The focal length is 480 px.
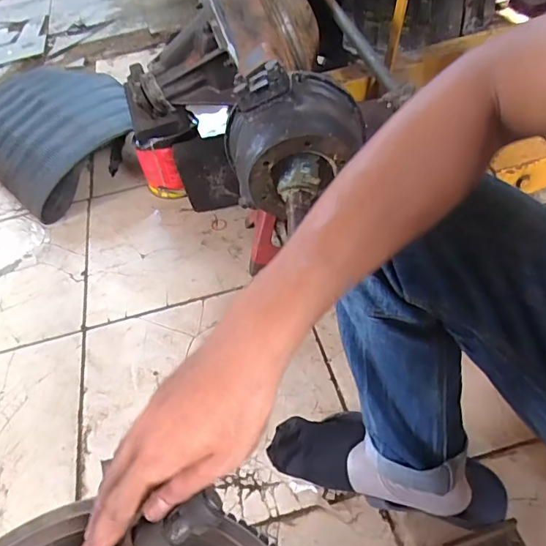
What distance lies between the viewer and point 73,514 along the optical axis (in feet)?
1.14

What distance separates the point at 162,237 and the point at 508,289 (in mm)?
792

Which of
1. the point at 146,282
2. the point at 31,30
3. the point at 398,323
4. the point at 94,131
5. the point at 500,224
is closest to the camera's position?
the point at 500,224

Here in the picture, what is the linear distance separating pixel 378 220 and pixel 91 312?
746 mm

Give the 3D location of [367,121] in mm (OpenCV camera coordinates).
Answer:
(197, -316, 991)

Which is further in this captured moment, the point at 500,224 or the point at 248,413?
the point at 500,224

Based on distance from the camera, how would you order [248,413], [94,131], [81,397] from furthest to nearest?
1. [94,131]
2. [81,397]
3. [248,413]

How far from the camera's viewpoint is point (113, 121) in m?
1.09

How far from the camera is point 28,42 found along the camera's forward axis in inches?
66.68

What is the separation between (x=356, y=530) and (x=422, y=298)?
39.9 cm

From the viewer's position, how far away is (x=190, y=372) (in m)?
0.29

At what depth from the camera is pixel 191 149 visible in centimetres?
94.2

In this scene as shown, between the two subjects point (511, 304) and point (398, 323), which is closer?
point (511, 304)

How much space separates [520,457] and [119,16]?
1.85m

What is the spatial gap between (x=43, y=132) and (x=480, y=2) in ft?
3.90

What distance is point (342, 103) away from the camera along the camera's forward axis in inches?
24.46

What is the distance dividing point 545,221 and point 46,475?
72.4cm

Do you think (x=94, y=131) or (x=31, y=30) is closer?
(x=94, y=131)

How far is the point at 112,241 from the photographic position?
40.90 inches

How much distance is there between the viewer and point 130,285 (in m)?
0.95

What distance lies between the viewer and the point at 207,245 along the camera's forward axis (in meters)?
1.01

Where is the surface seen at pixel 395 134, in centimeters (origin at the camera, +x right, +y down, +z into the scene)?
(8.0, -9.0, 31.0)

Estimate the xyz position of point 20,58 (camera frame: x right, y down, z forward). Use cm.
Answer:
(-88.7, -75.4, 164.9)
